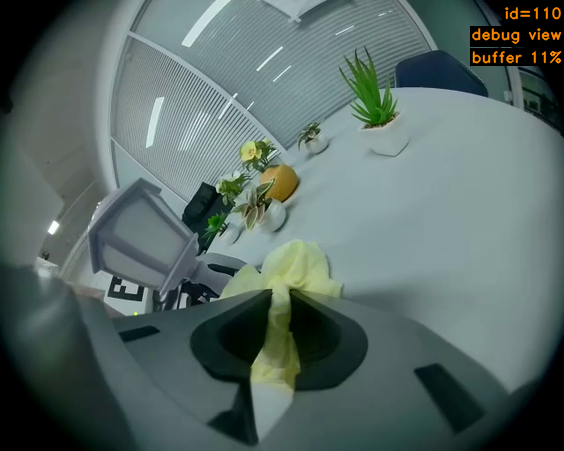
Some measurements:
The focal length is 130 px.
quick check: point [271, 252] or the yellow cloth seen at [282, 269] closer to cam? The closer one is the yellow cloth seen at [282, 269].
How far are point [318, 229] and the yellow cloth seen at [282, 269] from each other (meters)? Roughly 0.075 m in a straight line.
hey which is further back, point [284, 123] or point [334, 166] Probably point [284, 123].
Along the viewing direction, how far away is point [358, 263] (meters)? Its depth is about 0.106 m.
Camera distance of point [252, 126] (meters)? Close to 0.664 m.
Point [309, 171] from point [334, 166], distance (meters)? The distance is about 0.073 m.
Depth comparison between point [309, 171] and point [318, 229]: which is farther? The farther one is point [309, 171].
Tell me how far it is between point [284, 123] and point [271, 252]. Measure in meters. Around 0.737 m, point to point.
